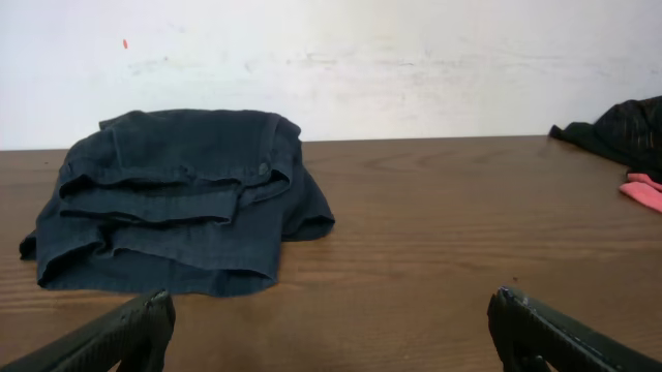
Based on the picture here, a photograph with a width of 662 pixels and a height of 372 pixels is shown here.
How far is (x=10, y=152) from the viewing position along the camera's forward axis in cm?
53.8

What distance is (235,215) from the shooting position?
0.352 metres

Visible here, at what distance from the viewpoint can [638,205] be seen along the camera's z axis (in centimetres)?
47.6

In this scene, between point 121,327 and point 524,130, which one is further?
point 524,130

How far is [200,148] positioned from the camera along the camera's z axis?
1.430 feet

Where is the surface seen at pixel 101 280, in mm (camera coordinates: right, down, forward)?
(-217, 87, 310)

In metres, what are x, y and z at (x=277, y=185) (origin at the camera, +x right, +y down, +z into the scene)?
(-0.065, -0.002, 0.388)

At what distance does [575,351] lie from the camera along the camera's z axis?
0.064 metres

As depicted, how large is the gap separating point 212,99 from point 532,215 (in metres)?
0.513

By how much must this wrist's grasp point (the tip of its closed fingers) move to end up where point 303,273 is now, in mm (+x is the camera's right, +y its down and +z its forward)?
(-30, 53, 244)

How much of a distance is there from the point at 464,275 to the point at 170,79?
0.510 metres

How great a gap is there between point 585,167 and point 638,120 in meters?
0.207

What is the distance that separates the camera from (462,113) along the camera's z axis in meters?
0.646

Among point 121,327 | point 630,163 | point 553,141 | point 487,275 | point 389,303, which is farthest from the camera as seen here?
point 553,141

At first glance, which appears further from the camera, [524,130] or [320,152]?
[524,130]

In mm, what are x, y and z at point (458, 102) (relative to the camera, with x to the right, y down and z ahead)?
(235, -159, 633)

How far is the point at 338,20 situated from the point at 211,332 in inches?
18.62

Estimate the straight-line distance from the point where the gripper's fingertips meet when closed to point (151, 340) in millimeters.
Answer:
47

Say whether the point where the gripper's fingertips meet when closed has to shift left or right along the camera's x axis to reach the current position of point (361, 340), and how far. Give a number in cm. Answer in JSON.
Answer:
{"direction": "right", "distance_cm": 2.4}

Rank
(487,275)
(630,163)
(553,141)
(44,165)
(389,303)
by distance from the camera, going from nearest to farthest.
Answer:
(389,303), (487,275), (44,165), (630,163), (553,141)

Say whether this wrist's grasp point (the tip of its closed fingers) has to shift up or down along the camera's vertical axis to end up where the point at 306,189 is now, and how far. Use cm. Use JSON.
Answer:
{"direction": "up", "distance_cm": 3.0}

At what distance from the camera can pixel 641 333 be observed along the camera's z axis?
11.53 inches

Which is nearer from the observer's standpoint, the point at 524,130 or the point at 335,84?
the point at 335,84

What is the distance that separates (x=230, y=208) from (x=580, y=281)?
1.217 feet

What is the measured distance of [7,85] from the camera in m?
0.498

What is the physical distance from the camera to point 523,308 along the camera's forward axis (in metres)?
0.081

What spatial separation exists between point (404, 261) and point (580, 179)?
0.381m
